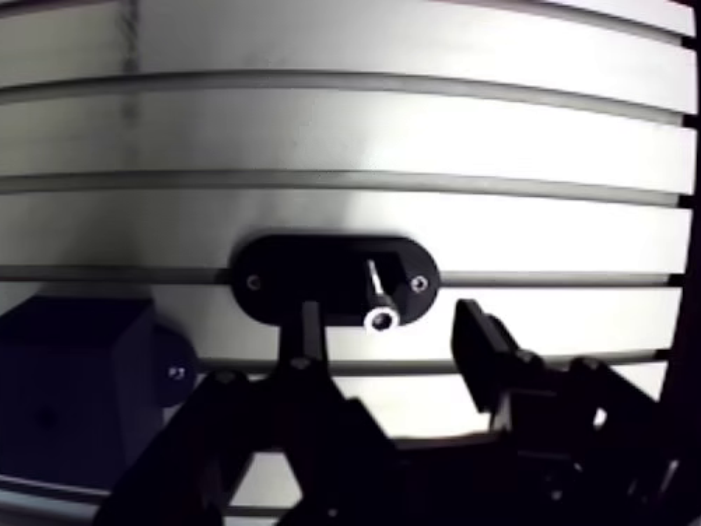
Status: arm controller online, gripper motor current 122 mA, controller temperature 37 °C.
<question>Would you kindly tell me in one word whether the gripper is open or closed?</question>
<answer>Open</answer>
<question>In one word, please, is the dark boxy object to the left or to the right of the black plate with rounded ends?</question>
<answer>Left</answer>
<question>I want to know how far the black oval plate at pixel x=294, y=273 is from the camera. Use inches. Tell me briefly.</question>
<answer>It's about 10.1 in away.</answer>
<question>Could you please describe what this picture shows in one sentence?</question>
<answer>A black gripper reaches over a silvery slatted surface that holds a black plate with rounded ends, a small shiny metal piece at the plate, and a dark boxy object.</answer>
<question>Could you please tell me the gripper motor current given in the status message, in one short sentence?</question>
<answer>The gripper motor current is 122 mA.</answer>
